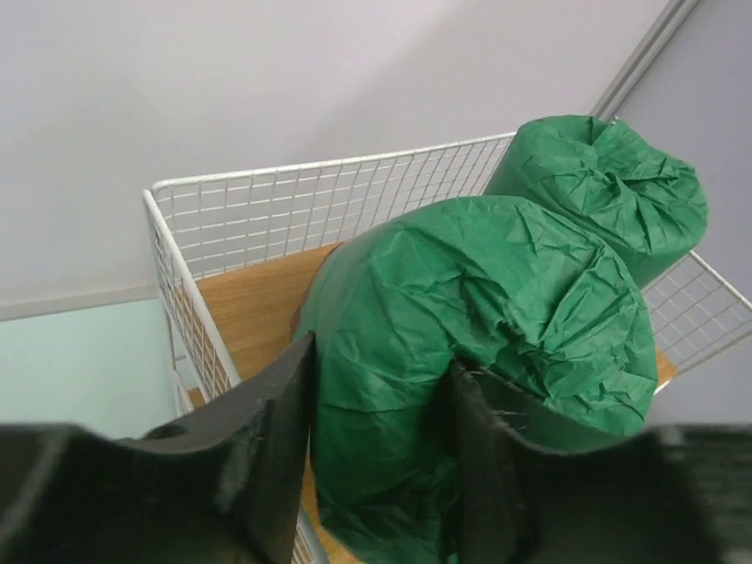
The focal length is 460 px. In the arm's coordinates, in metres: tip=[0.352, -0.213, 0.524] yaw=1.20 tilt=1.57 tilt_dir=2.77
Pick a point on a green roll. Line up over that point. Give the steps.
Green roll: pixel (589, 169)
Where the gripper would land: (374, 340)
Error right in the picture ≈ 0.101 m
Error up in the picture ≈ 0.102 m
Picture right, in the arm's axes = (cos(yaw), sin(yaw)) = (cos(1.20), sin(1.20)) = (0.362, 0.932)
Picture up, in the arm's axes = (-sin(yaw), cos(yaw)) = (-0.932, 0.362)
Move = error right · picture right + error up · picture up = 0.101 · (0.362, 0.932) + 0.102 · (-0.932, 0.362) = (-0.059, 0.131) m
New position = tip + move = (0.352, -0.213) + (-0.059, 0.131) = (0.293, -0.082) m
Distance to move = √((-0.059)² + 0.131²) = 0.144 m
Lined up before moving (within 0.02 m)? 0.144 ≥ 0.02, so no
